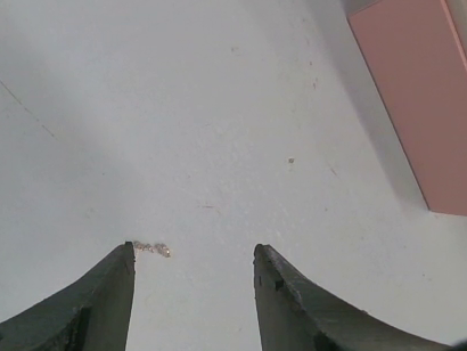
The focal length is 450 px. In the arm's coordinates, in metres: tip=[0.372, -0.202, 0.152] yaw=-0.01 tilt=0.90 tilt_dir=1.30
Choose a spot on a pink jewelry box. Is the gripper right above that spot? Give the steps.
Pink jewelry box: pixel (460, 45)
Going straight down, the gripper lands at: (125, 224)
Error right in the picture ~ 0.190 m
Error up in the picture ~ 0.108 m
Picture right, in the arm's axes = (cos(yaw), sin(yaw)) = (cos(-0.01), sin(-0.01)) = (1.000, -0.010)
Picture up, in the arm's axes = (-sin(yaw), cos(yaw)) = (0.010, 1.000)
Move = error right * picture right + error up * picture up = 0.190 * (1.000, -0.010) + 0.108 * (0.010, 1.000) = (0.191, 0.106) m
Target = tip + move = (0.372, -0.202) + (0.191, 0.106) = (0.563, -0.096) m
Distance to move = sqrt(0.191**2 + 0.106**2) = 0.218 m
Lined up (within 0.02 m)? 0.218 >= 0.02, so no
